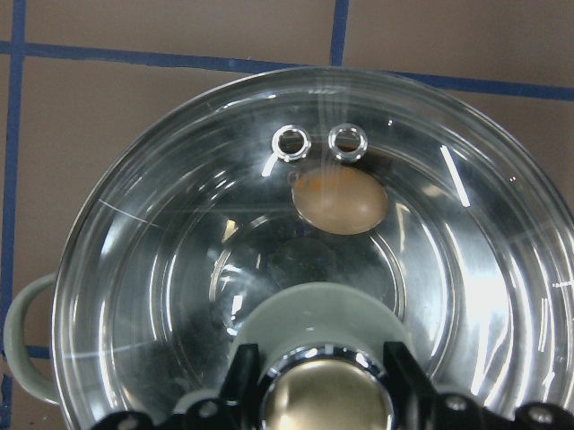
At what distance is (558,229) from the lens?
7.67 inches

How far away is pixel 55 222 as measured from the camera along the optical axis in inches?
12.71

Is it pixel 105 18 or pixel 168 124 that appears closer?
pixel 168 124

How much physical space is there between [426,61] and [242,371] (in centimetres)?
27.0

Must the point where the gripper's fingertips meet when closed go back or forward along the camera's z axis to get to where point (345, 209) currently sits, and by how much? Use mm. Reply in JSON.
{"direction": "forward", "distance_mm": 100}

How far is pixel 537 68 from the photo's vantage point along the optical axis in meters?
0.31

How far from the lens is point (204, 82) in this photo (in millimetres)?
313

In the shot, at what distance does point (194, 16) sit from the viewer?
1.018ft

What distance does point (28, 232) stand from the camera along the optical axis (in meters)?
0.32

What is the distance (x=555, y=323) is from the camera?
0.20 meters

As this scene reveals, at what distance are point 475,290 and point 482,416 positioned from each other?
156mm

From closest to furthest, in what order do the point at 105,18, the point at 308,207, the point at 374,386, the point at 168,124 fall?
the point at 374,386 < the point at 168,124 < the point at 308,207 < the point at 105,18

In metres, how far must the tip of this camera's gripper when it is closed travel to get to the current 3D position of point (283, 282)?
0.13

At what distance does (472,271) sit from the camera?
247mm

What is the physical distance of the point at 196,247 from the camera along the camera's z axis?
26.8 centimetres

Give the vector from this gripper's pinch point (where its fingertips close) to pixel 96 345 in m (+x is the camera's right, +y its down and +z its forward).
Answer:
(-0.107, 0.005, 0.043)

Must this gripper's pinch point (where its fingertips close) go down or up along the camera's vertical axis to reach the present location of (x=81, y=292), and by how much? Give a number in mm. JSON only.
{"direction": "up", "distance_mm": 22}

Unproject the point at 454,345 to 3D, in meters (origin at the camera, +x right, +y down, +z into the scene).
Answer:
(0.105, 0.086, 0.268)

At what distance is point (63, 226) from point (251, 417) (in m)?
0.26

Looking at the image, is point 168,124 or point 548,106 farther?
point 548,106

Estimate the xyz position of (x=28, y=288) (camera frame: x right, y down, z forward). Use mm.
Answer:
(-130, 37, 203)

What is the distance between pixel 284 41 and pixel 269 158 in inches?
4.65

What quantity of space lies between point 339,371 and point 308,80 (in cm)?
13.6

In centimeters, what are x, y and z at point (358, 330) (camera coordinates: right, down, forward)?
(2.5, 4.4, 15.5)

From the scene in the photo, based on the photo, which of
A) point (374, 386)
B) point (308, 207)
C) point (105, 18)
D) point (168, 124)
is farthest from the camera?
point (105, 18)

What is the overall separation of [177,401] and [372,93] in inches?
7.97
